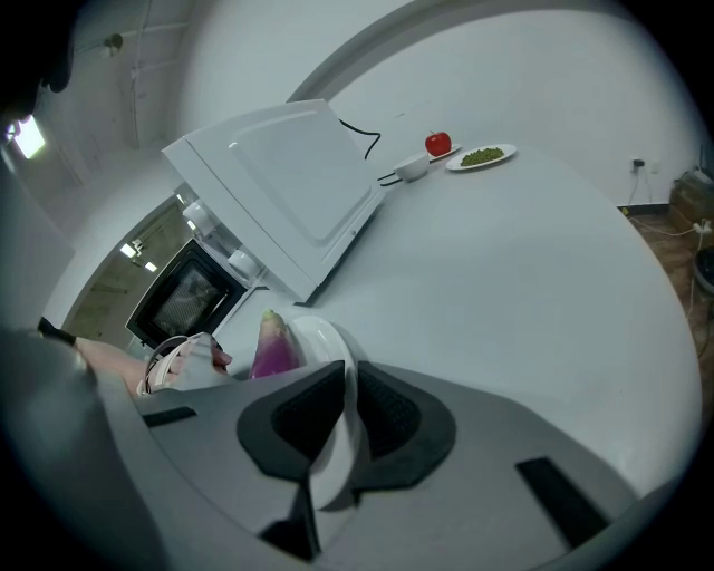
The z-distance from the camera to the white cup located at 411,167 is 35.8 centimetres.
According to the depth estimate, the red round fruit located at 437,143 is 39.1 centimetres from the camera.
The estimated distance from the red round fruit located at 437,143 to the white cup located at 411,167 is 17.7 centimetres.
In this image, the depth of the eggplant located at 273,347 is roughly 13.4 centimetres.
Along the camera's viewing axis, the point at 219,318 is 45.7 centimetres out.
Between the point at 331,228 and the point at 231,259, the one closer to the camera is the point at 231,259.
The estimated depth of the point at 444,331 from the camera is 11.1 centimetres.
